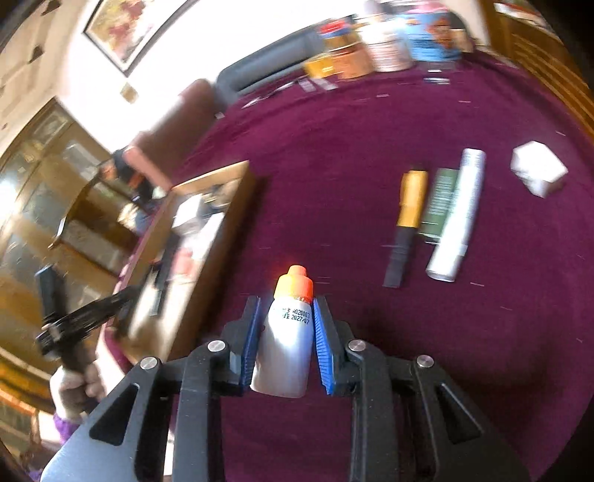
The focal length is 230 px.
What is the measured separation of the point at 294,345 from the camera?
9.4 centimetres

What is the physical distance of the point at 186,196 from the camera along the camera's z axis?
410 millimetres

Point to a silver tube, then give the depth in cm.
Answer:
[459,215], 14.3 cm

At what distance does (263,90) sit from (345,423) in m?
0.81

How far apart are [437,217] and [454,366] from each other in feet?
0.38

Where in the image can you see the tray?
[207, 237]

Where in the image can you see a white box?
(538,173)

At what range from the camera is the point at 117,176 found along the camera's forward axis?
1.38 meters

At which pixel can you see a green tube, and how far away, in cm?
[440, 201], 16.1 cm

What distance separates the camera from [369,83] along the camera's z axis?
33.7 cm

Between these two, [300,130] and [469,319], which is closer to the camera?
[469,319]

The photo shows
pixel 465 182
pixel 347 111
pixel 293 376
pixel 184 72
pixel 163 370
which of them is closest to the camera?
pixel 163 370

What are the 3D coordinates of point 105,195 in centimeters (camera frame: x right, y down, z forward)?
(-227.1, -60.8, 217.7)

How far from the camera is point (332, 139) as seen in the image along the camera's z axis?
29.3 cm

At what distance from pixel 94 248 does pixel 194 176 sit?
284.0cm

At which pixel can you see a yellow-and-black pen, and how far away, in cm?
(407,218), 17.3 cm

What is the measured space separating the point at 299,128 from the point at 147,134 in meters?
1.28

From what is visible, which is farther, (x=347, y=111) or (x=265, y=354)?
(x=347, y=111)

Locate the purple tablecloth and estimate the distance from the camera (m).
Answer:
(334, 166), 0.262 m

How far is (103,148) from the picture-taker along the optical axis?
222.5 cm

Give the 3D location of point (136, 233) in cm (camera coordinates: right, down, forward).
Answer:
(-69.0, -4.4, 89.3)

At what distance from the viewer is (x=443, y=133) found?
200 millimetres

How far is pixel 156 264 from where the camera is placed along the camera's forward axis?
0.33 meters
